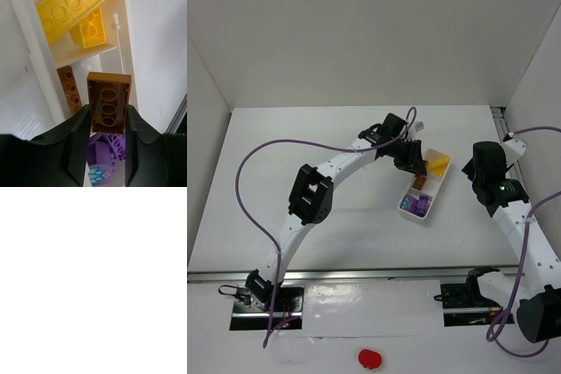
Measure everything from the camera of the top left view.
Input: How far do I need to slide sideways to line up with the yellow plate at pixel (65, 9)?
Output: The left/right gap between the gripper fingers and the yellow plate at pixel (65, 9) measures 3.7 cm left.
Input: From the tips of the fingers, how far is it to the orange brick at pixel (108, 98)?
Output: From the end effector fingertips to the orange brick at pixel (108, 98) it is 2.9 cm.
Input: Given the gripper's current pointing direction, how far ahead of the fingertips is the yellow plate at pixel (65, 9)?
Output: The approach depth from the fingertips to the yellow plate at pixel (65, 9) is about 6.7 cm.
